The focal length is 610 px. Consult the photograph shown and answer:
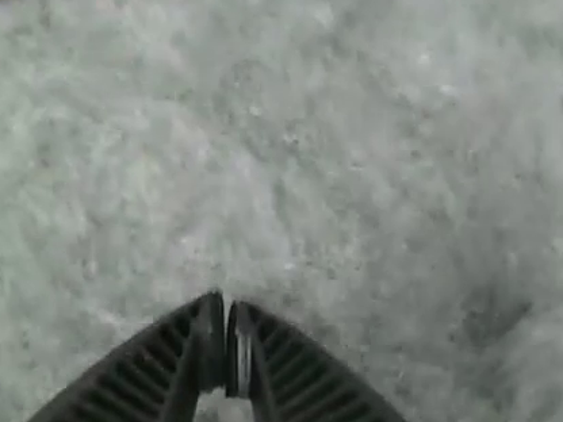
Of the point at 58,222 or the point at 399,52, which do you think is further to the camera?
the point at 399,52

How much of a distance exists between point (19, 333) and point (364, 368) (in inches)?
3.08

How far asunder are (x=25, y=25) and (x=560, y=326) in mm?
152

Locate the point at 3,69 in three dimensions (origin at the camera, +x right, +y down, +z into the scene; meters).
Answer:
(-0.063, -0.032, 0.138)

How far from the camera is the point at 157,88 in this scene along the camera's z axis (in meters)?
0.15

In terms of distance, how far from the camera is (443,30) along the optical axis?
16.7cm

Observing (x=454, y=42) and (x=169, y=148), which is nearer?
(x=169, y=148)

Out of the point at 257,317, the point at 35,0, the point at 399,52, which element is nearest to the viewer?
the point at 257,317

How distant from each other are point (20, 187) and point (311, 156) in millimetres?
68

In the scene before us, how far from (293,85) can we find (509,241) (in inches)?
2.76

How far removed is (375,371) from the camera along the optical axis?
0.15m

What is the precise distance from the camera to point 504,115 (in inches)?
6.59

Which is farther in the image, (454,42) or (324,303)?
(454,42)

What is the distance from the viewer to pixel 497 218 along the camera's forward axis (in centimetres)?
16.2

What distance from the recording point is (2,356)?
0.13m

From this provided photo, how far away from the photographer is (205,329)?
11.4cm

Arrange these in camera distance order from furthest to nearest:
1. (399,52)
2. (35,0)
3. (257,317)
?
(399,52)
(35,0)
(257,317)

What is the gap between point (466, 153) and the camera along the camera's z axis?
163mm

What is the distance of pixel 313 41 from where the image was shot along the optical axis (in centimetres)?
15.7

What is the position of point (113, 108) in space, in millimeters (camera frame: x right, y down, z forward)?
(-39, -24, 142)

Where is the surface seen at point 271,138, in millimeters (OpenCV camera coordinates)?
(-3, -18, 150)

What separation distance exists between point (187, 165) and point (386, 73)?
58 millimetres

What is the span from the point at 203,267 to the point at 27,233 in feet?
0.13
